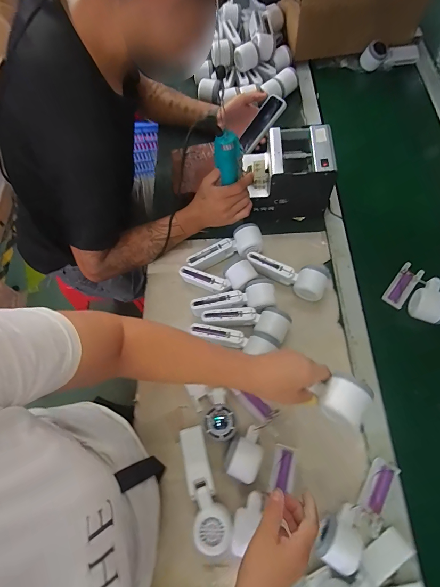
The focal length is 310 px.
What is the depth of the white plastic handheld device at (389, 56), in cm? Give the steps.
Endpoints: (359, 59), (418, 48)
Actual size ~ 17.4 cm
Size in the image = sqrt((418 - 359)**2 + (59 - 48)**2) = 60 px
Distance = focal length * actual size / size in the image = 310 * 17.4 / 60 = 89.9 cm
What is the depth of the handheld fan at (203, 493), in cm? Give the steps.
Endpoints: (198, 425), (216, 561)
Actual size ~ 22.0 cm
Size in the image = sqrt((216 - 198)**2 + (561 - 425)**2) = 137 px
Distance = focal length * actual size / size in the image = 310 * 22.0 / 137 = 49.8 cm
